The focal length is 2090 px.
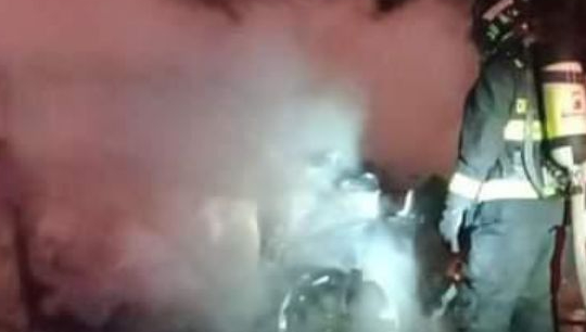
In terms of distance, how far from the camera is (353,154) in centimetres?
927

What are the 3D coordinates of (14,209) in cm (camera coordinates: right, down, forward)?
(-120, 19, 896)

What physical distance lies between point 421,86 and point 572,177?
1.82 metres

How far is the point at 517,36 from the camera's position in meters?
8.07

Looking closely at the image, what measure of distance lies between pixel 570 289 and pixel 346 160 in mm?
2662

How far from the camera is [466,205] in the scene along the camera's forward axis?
323 inches

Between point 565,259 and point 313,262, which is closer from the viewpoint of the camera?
point 313,262

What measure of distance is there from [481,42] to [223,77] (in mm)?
1568

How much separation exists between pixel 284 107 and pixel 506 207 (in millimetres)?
1570

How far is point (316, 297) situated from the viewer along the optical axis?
8.95 metres

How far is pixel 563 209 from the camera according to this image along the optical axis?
27.1 ft

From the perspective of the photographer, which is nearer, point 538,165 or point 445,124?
point 538,165

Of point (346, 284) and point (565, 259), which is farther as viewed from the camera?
point (565, 259)

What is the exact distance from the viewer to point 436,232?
29.5 ft

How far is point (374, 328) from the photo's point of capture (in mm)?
9049

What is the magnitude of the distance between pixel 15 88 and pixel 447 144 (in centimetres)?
206

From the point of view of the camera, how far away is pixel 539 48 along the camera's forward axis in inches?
319

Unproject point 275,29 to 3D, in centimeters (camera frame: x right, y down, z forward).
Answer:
(-8, -62, 952)

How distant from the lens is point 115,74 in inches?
362

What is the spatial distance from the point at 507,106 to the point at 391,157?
1488 mm

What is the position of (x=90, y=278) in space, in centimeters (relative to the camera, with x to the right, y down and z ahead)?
(-89, 49, 915)
